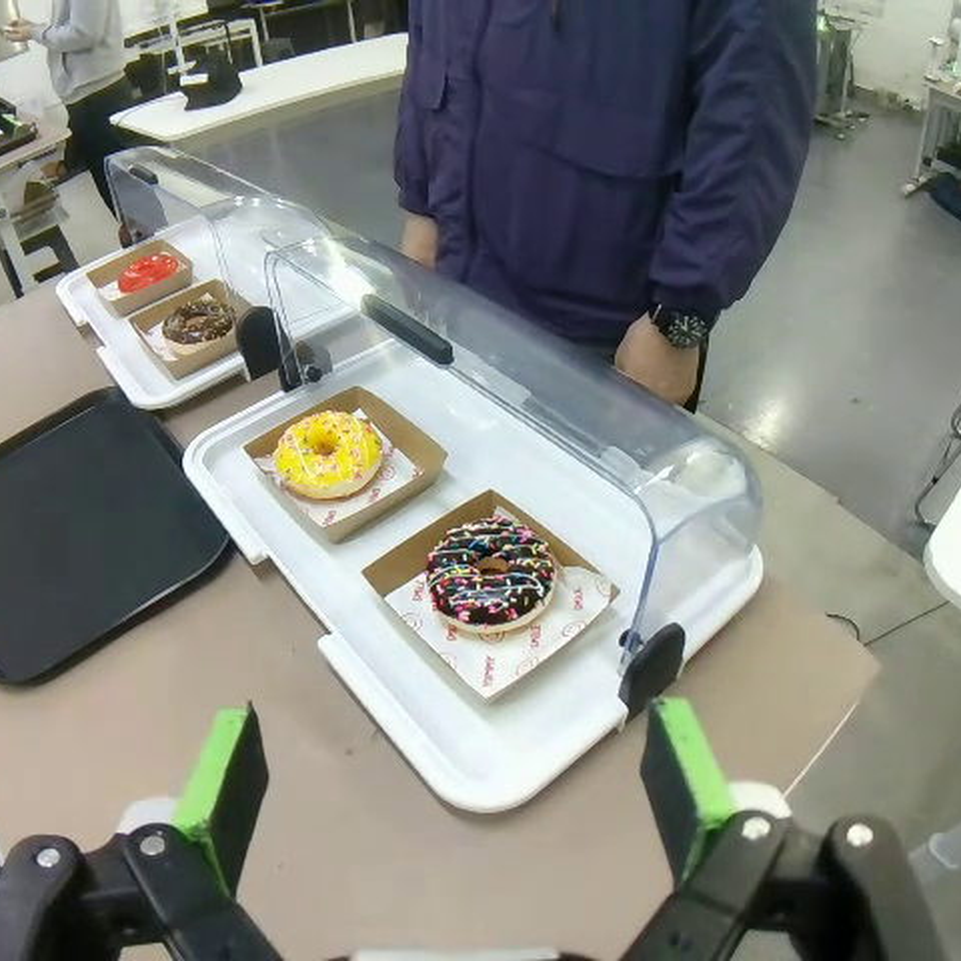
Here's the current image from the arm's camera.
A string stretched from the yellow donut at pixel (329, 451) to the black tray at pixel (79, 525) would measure 25.8 centimetres.
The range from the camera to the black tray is 64.3 centimetres.
